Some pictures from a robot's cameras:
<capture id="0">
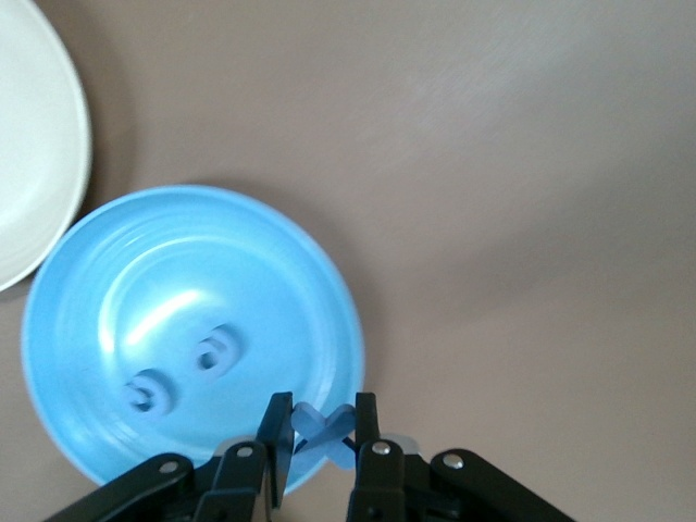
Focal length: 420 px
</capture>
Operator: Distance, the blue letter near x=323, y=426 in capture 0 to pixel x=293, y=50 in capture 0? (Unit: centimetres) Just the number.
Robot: 20.6
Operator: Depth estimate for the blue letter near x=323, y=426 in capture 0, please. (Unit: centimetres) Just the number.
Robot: 14.0
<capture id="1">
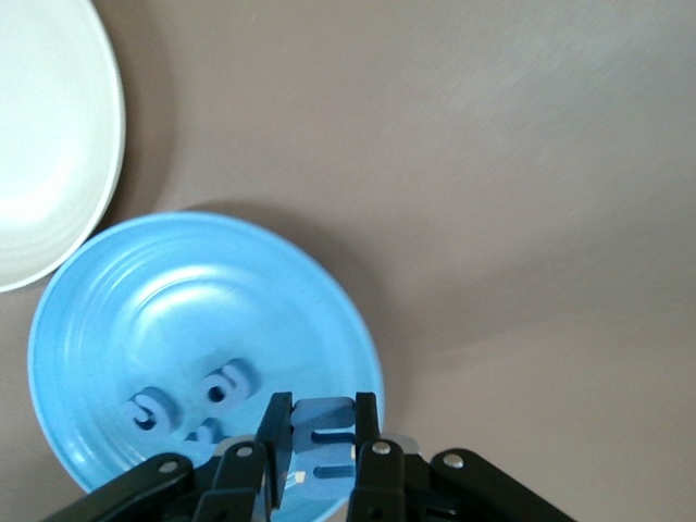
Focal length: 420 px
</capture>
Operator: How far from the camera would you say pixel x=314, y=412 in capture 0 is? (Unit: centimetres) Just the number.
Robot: 14.5
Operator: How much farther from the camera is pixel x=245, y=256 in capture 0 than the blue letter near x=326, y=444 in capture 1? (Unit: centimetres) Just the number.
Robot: 11.8
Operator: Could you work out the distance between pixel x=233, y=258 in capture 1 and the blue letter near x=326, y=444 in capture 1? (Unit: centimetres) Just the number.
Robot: 12.5
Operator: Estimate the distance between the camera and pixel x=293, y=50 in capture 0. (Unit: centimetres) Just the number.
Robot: 24.2
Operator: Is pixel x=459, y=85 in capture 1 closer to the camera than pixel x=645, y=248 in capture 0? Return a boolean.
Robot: True
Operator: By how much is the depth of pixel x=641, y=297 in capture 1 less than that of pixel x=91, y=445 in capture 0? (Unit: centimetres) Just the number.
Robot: 3.9
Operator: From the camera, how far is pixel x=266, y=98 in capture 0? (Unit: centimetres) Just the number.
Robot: 24.6
